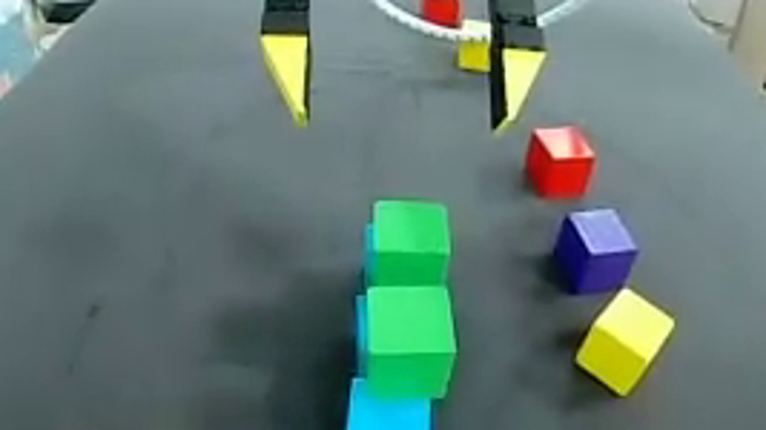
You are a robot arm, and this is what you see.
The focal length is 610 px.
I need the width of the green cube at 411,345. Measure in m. About 0.031 m.
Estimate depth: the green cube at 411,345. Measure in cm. About 20.6 cm.
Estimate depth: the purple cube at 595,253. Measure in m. About 0.271 m.
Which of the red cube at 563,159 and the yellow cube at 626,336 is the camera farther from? The red cube.
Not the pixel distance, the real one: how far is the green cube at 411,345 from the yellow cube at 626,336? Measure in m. About 0.107 m.
